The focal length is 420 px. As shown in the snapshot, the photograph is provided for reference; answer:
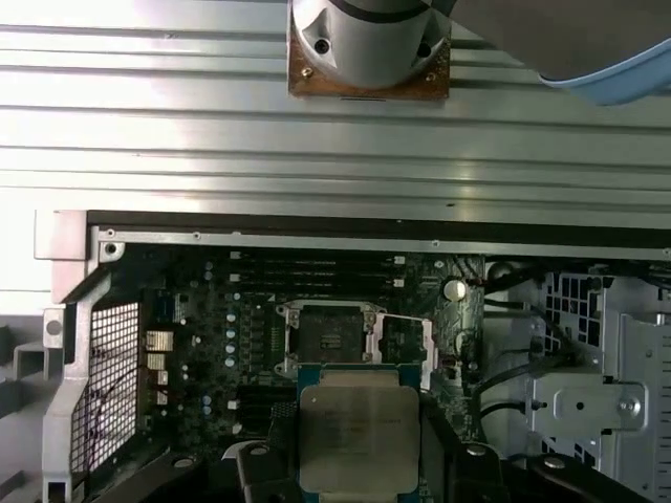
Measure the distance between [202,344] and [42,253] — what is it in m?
0.175

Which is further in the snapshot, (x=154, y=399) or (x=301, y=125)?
(x=301, y=125)

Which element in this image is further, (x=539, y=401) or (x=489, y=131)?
(x=489, y=131)

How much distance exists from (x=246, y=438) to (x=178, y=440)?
0.067 m

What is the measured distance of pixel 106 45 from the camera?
0.411 metres

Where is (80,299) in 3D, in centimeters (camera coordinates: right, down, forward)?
(-15.5, 2.7, 25.2)

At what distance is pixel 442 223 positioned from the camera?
239 mm

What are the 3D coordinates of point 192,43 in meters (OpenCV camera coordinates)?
(-0.141, -0.212, 0.412)

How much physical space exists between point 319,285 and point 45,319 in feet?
0.694

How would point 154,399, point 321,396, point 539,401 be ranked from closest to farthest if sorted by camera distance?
point 321,396 → point 539,401 → point 154,399

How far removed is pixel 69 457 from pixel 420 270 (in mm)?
297

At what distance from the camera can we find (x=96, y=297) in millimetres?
253

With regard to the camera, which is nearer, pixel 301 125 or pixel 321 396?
pixel 321 396

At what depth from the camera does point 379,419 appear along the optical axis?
0.148 m

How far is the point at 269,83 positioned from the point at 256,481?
0.392 meters

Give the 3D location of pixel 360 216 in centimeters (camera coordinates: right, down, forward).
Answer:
(2.6, -3.9, 41.3)

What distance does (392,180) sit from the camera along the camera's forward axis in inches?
16.30

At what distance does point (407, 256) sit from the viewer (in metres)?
0.388

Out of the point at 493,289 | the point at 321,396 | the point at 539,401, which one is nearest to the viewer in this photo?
the point at 321,396

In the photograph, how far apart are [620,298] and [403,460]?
0.842 ft

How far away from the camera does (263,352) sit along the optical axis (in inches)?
15.17

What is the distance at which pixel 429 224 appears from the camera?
0.783 feet

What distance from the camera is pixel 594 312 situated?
32.4cm
